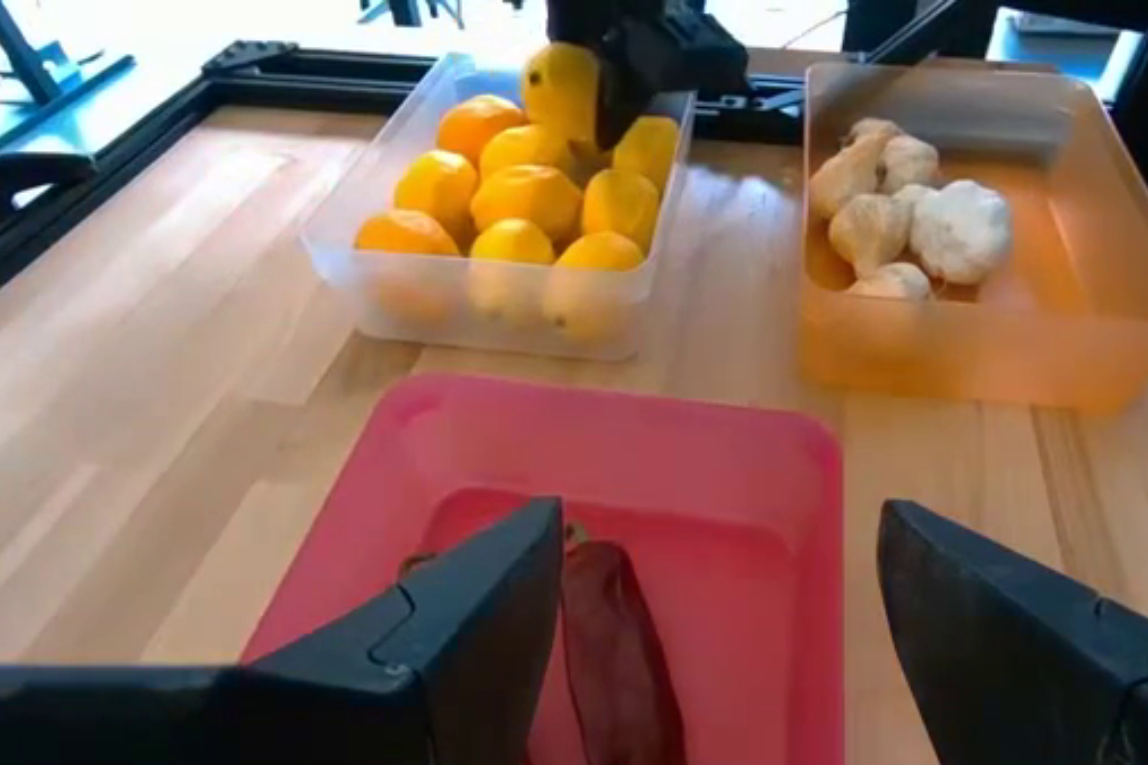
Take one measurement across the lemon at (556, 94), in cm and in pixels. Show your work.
Real span ≈ 4.8 cm
Edges: (521, 93), (598, 96)
Apparent span = sqrt((598 - 521)^2 + (96 - 93)^2) = 77 px
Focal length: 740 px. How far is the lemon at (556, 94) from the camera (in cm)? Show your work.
Distance from the camera = focal length * real span / apparent span = 740 * 4.8 / 77 = 46.1 cm
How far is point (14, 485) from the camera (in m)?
0.357
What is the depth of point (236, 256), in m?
0.479
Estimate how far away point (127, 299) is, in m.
0.452
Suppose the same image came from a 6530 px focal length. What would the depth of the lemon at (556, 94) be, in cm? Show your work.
Distance from the camera = focal length * real span / apparent span = 6530 * 4.8 / 77 = 407.1 cm
